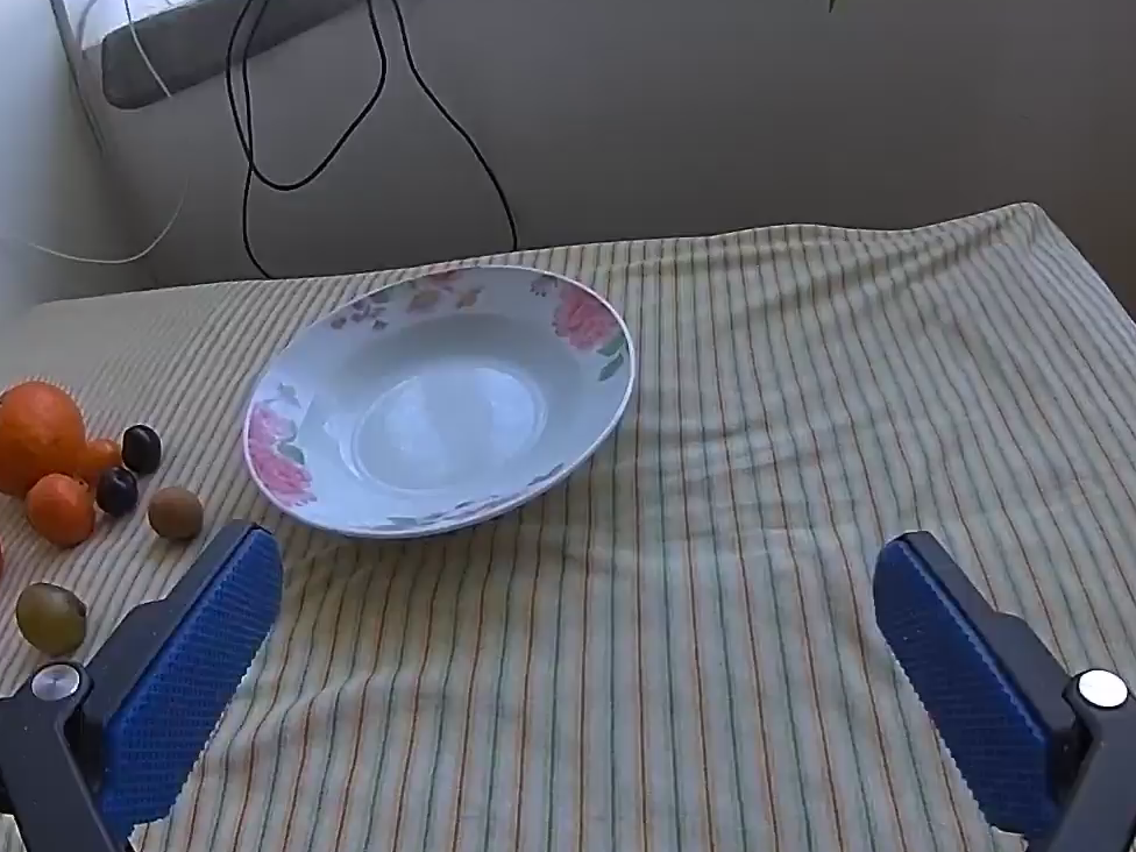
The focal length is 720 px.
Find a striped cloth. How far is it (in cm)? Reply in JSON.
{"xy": [590, 799], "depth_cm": 18.0}
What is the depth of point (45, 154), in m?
0.550
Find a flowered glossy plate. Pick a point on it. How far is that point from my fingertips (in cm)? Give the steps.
Where the fingertips would meet: at (578, 528), depth: about 12.9 cm
Flowered glossy plate: at (441, 399), depth: about 33.8 cm
Forward = object depth - fingertip depth = 33.8 - 12.9 = 20.9 cm
Right of the fingertips: about -6.4 cm
Down from the fingertips: about -0.3 cm
Straight-line distance = sqrt(forward^2 + right^2 + down^2) = sqrt(20.9^2 + (-6.4)^2 + (-0.3)^2) = 21.9 cm
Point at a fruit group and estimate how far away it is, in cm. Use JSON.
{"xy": [28, 437], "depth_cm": 30.2}
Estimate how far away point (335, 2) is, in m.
0.530
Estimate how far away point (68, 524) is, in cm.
28.0
